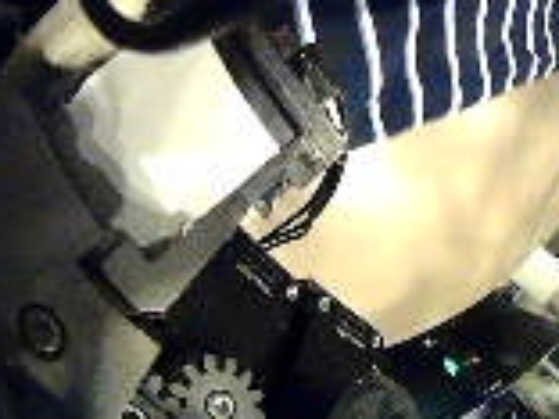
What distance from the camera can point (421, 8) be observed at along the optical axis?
0.338 feet

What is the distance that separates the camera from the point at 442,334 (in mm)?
475

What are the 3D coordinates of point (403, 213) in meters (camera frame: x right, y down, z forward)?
(0.094, 0.007, 0.202)

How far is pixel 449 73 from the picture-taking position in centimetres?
12.8

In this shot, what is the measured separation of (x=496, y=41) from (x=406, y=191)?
130mm

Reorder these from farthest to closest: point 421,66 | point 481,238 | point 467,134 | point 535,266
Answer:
point 535,266 > point 481,238 > point 467,134 > point 421,66

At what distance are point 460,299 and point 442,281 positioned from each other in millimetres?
90

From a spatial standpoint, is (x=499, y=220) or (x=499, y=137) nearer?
(x=499, y=137)

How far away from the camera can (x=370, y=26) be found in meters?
0.110

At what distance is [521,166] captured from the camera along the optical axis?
200mm

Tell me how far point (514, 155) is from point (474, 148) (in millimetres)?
64

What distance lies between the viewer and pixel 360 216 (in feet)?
0.643

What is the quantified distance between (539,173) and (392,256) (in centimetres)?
20.1

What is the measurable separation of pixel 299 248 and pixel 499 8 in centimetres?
22.2

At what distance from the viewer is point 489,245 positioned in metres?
0.269

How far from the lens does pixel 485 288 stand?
0.343m

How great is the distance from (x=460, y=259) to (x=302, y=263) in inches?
7.29

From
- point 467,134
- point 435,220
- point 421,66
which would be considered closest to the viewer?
point 421,66

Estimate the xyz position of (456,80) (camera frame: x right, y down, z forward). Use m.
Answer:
(0.109, -0.077, 0.131)

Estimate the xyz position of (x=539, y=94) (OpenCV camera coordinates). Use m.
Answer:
(0.225, -0.086, 0.149)

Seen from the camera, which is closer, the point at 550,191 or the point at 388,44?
the point at 388,44

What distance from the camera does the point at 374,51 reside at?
0.118 m

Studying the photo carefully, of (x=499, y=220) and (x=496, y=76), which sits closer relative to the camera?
(x=496, y=76)
